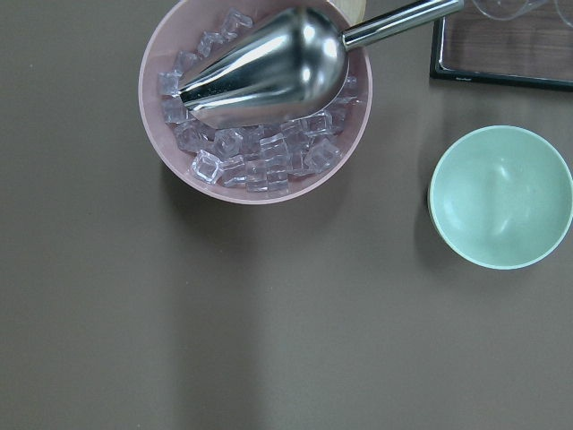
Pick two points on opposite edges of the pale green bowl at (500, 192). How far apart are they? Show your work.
Physical size ≈ 13.5 cm
Opposite edges: (500, 125), (500, 268)
Size in the image = 268 - 125 = 143 px
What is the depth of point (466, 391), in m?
0.431
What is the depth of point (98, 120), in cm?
44.9
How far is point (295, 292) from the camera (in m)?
0.438
